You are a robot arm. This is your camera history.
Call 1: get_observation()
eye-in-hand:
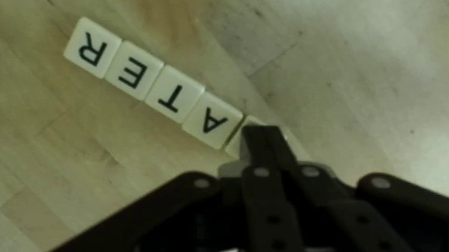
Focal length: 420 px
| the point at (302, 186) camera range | 125 mm. |
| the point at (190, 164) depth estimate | 187 mm. |
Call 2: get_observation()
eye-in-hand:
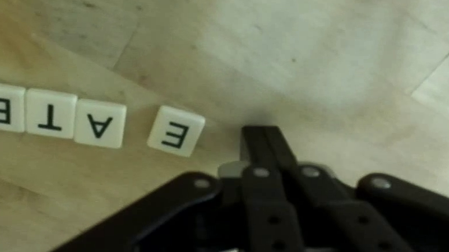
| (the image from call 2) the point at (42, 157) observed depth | 171 mm. |
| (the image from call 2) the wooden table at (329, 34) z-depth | 155 mm. |
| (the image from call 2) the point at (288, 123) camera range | 174 mm. |
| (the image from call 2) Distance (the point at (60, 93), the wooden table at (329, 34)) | 101 mm. |
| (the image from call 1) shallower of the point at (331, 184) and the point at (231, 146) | The point at (331, 184). |
